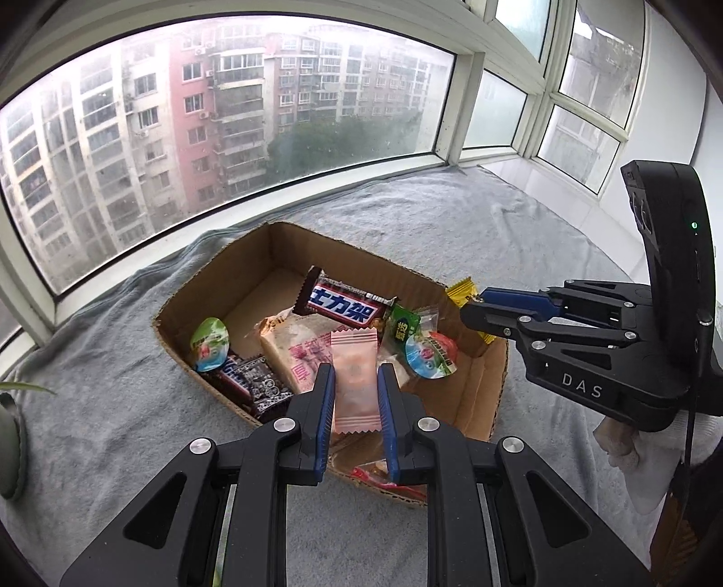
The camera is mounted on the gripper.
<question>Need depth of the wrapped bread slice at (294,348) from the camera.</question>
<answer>Roughly 7.9 inches.</answer>
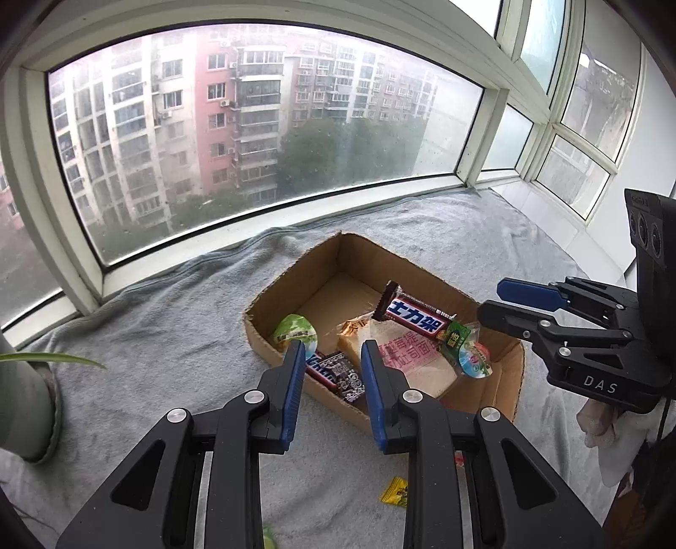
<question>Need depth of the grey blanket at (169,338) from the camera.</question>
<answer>Roughly 9.6 inches.</answer>
